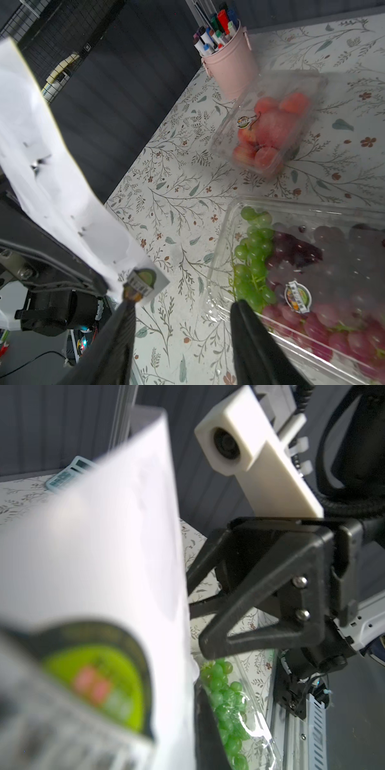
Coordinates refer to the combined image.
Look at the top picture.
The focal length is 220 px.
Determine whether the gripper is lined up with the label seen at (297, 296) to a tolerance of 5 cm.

No

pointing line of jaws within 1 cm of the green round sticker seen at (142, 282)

No

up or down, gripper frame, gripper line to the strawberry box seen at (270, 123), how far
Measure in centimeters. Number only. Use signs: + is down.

-2.5

